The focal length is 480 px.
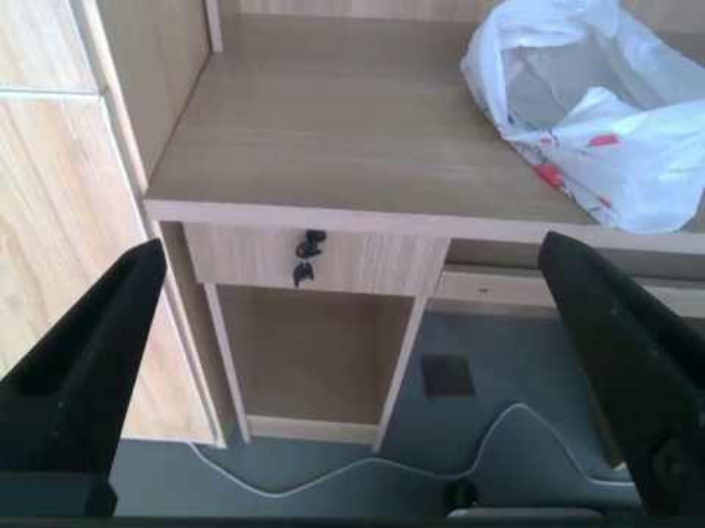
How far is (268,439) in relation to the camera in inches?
38.91

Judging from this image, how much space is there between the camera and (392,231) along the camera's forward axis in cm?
48.8

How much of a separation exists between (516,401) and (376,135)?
769mm

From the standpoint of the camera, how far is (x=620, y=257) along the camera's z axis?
570mm

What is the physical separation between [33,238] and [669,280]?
722 mm

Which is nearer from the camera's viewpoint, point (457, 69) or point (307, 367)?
point (457, 69)

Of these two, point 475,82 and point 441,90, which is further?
point 441,90

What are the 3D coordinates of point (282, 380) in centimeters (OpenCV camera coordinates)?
(-14.1, 23.6, 95.1)

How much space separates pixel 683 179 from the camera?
0.469 metres

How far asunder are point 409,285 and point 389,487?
1.849 feet

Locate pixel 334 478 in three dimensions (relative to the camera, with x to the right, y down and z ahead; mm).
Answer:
(-38, 432, 952)

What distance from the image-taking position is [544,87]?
0.655 metres

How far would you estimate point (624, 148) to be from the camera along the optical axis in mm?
457

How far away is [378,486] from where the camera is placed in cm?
95.1

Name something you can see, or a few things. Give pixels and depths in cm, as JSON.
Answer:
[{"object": "key", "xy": [303, 270], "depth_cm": 51.4}]

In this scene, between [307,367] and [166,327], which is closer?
[166,327]

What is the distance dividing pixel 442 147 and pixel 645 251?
248 mm

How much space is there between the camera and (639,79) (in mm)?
613
